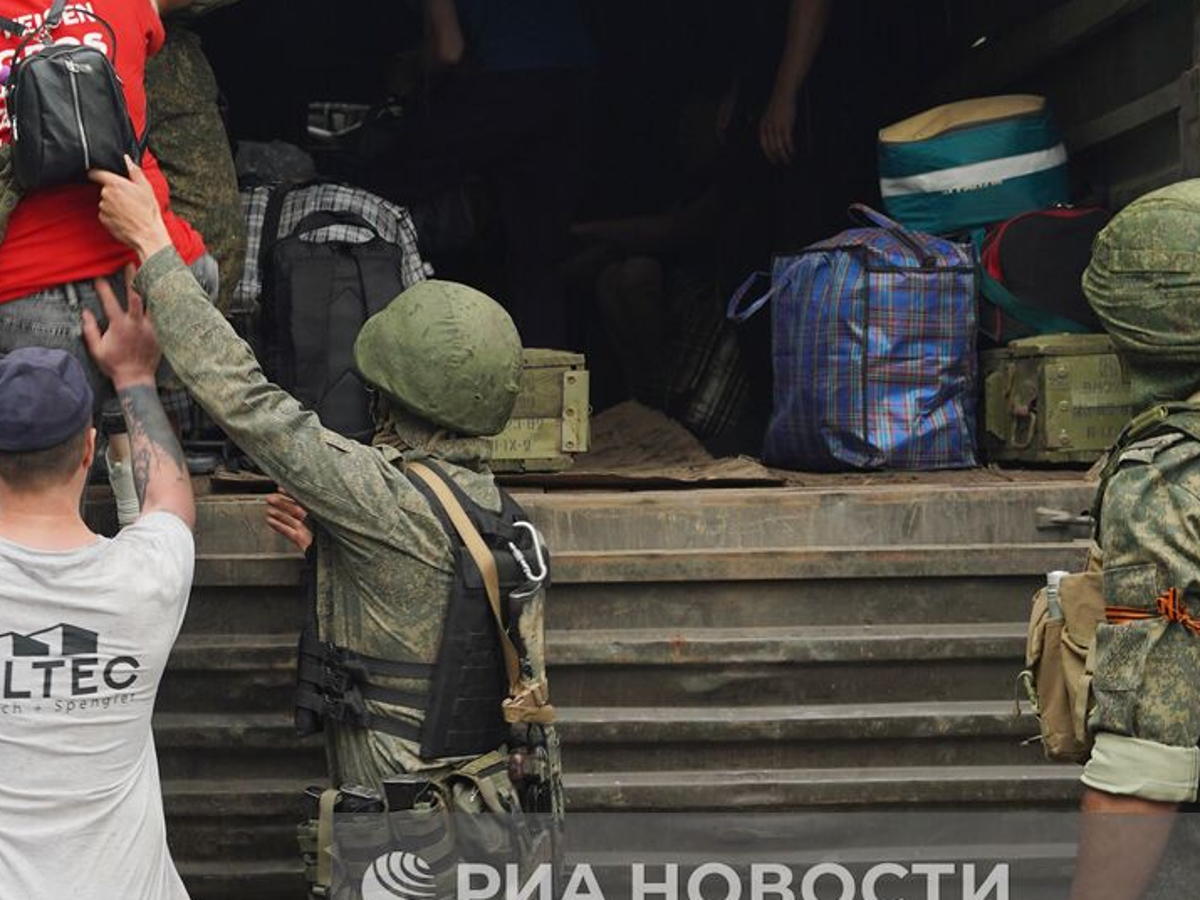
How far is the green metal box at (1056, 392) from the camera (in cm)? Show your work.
Endpoints: (981, 399), (1132, 399)
Actual size ~ 28.6 cm
Size in the image = 1132 - 981 = 151 px
Focal length ~ 2200 px
Depth = focal length * actual size / size in the image = 2200 * 28.6 / 151 = 416.7 cm
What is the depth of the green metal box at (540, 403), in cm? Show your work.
Endpoints: (539, 348), (539, 472)
Actual size ~ 24.5 cm
Size in the image = 472 - 348 = 124 px
Depth = focal length * actual size / size in the image = 2200 * 24.5 / 124 = 434.7 cm
